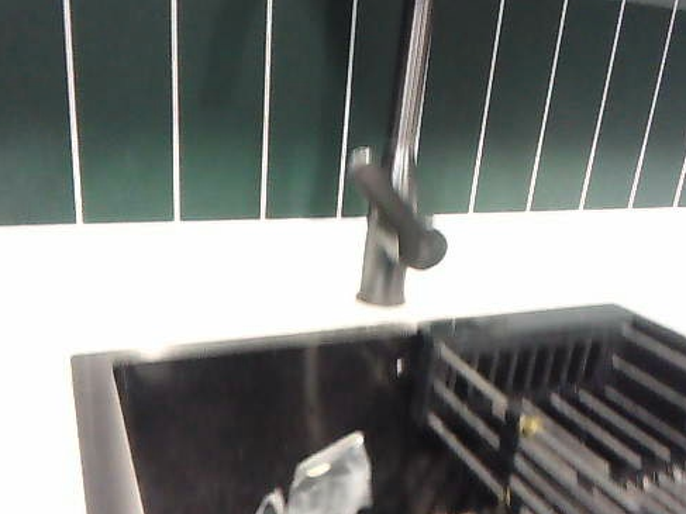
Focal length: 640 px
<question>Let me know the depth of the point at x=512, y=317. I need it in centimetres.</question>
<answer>The camera is 55.2 centimetres from the point at x=512, y=317.</answer>
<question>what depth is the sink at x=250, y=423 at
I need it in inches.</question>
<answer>Approximately 18.7 inches.</answer>
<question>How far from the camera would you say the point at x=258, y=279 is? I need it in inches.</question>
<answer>About 23.1 inches.</answer>
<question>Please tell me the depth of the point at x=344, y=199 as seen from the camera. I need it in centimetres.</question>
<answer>Looks like 61.4 centimetres.</answer>
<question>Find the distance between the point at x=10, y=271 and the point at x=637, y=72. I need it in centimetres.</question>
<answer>I get 65.8 centimetres.</answer>
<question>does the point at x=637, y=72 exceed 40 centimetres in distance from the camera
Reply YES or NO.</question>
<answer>YES.</answer>
